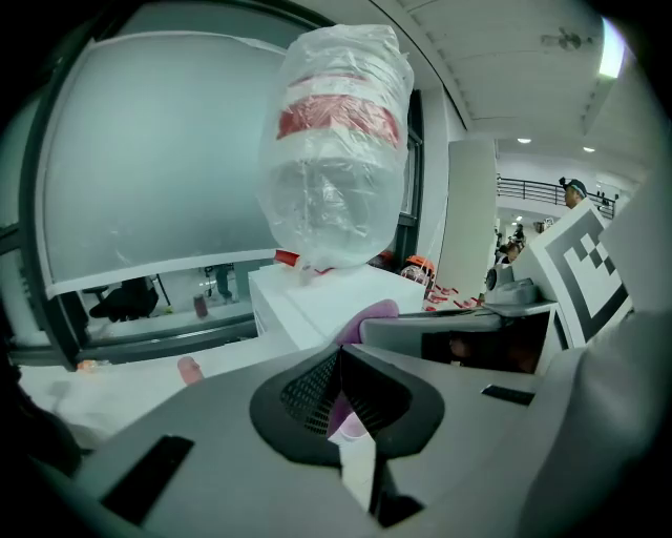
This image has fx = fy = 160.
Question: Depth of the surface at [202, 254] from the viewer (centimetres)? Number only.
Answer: 56.1

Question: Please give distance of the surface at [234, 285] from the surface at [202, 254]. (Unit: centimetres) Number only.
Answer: 30.0

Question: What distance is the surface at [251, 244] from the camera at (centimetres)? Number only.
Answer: 69.1

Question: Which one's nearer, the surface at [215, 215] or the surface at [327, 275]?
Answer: surface at [327, 275]

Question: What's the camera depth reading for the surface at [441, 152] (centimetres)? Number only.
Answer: 110.9

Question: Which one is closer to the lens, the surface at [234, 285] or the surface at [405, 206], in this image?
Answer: surface at [234, 285]

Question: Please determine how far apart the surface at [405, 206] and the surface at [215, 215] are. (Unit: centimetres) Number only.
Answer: 147.0

